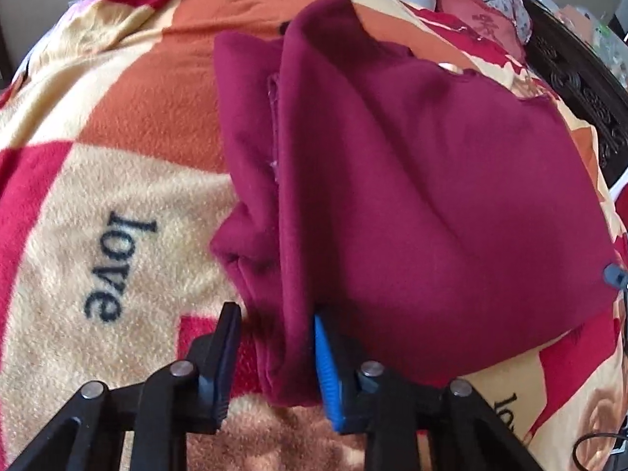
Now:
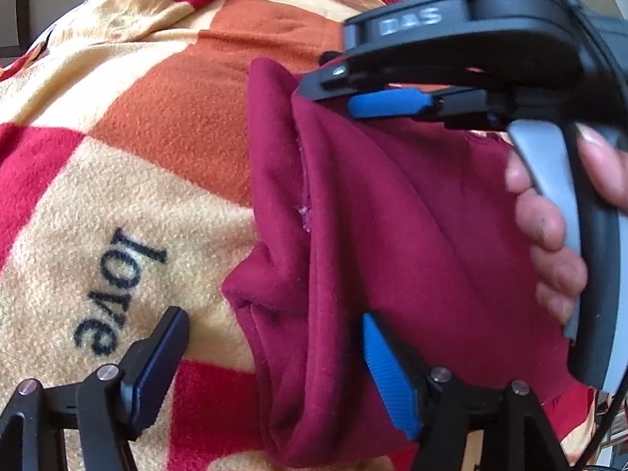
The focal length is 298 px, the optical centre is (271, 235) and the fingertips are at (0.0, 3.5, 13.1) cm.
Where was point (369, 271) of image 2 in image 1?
[340, 209]
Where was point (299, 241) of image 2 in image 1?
[271, 192]
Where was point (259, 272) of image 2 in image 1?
[239, 226]
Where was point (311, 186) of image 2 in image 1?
[279, 139]
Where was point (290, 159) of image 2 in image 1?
[258, 119]
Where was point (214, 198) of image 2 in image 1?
[192, 171]
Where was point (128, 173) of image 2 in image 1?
[114, 165]
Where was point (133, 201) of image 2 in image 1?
[122, 187]
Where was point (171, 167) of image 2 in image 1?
[150, 152]
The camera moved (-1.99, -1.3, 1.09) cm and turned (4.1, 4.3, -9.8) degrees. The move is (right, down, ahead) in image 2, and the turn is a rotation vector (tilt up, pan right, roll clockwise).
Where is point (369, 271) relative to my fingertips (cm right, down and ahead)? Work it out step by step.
Same point in image 1: (340, 209)
Lens distortion: small
With the camera's turn undone = (340, 209) rotated by (-4.1, -4.3, 9.8) degrees = (318, 241)
Parallax in x = 318 - 369 = -51 px
Pixels from centre = 318 - 271 = 47 px
Depth = (focal length * move right - pixels from centre * move ahead) / parallax = (298 * (-1.99) - 47 * 1.09) / (-51) = (-593.02 - 51.23) / (-51) = -644.25 / (-51) = 12.6 cm
Right of the camera: about 4.3 cm
Down from the camera: about 1.6 cm
Offset = (right, down, depth) - fingertips = (4.3, 1.6, 12.6) - (0.0, 3.5, 13.1) = (4.3, -1.9, -0.5) cm
Between the fingers? no
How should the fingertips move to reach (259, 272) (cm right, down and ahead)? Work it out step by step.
Same point in image 1: (239, 226)
Lens distortion: small
With the camera's turn undone = (239, 226) rotated by (-4.1, -4.3, 9.8) degrees = (216, 240)
Parallax in x = 216 - 259 = -43 px
Pixels from centre = 216 - 271 = -55 px
Depth = (focal length * move right - pixels from centre * move ahead) / parallax = (298 * (-1.99) - (-55) * 1.09) / (-43) = (-593.02 - (-59.95)) / (-43) = -533.07 / (-43) = 12.4 cm
Right of the camera = (x - centre x) * depth / focal length = (259 - 271) * 12.4 / 298 = -0.5 cm
Down from the camera = (y - centre y) * depth / focal length = (272 - 235) * 12.4 / 298 = 1.5 cm
Offset = (right, down, depth) - fingertips = (-0.5, 1.5, 12.4) - (0.0, 3.5, 13.1) = (-0.5, -2.0, -0.7) cm
Between the fingers? no
